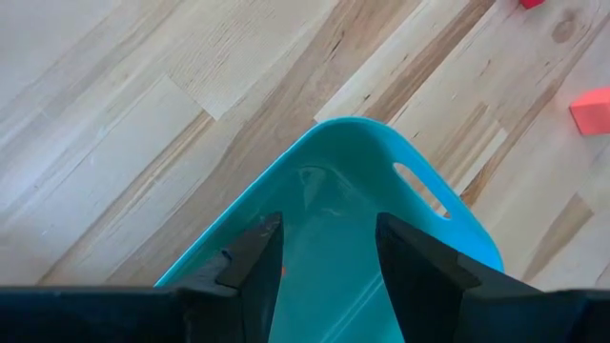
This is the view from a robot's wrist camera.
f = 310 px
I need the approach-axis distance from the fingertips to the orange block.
about 17.0 centimetres

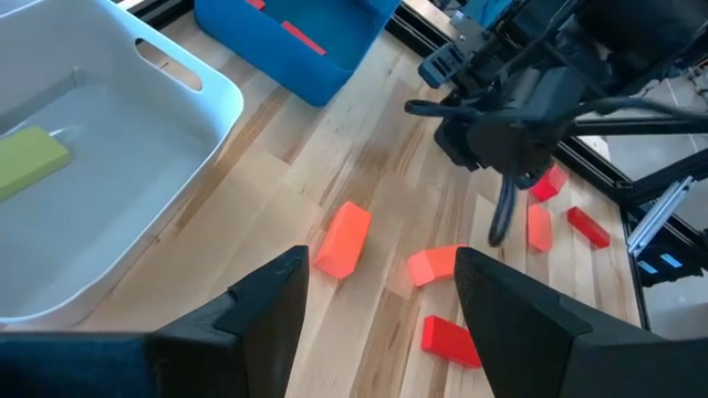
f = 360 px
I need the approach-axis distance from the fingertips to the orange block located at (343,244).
about 18.2 centimetres

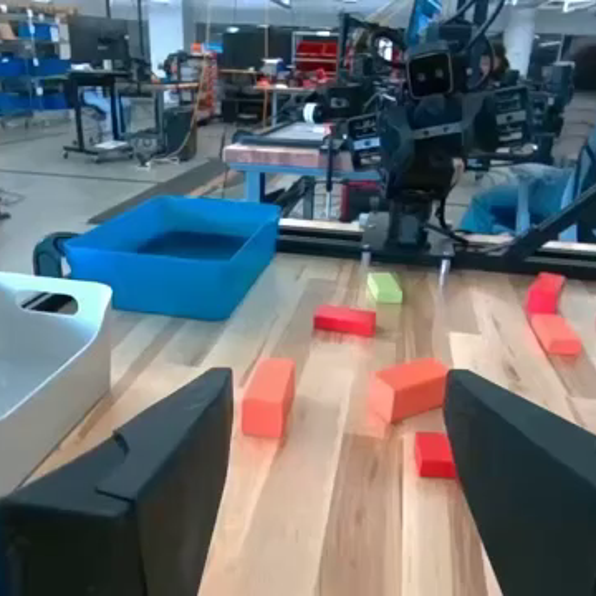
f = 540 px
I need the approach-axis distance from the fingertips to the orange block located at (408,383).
about 26.3 centimetres

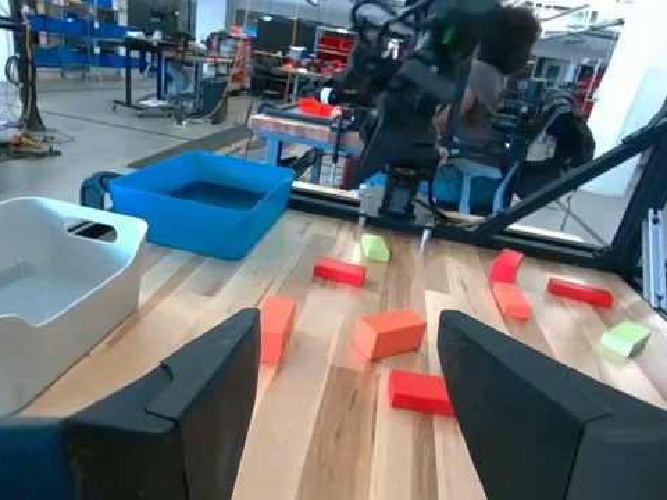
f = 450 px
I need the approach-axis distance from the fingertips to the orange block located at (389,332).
about 25.9 centimetres

